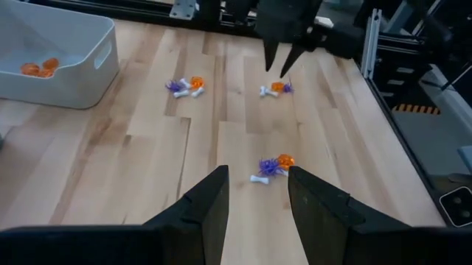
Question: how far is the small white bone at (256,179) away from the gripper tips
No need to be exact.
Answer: It measures 22 cm.

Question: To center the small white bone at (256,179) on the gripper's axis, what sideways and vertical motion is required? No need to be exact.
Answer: Shift 1 cm to the right and 11 cm down.

